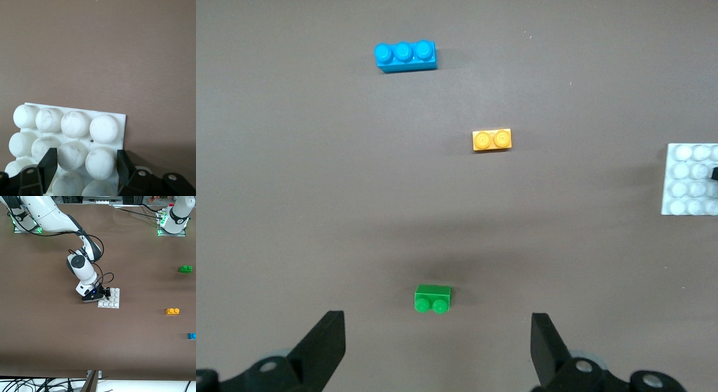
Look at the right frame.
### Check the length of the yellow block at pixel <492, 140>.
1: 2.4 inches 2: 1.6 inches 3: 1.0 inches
1

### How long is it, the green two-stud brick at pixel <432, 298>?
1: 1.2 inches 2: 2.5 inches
2

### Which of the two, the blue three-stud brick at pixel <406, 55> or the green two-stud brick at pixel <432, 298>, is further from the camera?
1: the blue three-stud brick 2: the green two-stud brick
2

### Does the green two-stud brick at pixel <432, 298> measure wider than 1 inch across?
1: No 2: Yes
2

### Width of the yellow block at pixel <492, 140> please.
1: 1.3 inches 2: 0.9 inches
1

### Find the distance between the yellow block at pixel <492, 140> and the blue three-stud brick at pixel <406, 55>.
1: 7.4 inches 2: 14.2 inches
1

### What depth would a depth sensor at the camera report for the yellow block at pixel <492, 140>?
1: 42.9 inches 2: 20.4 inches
2

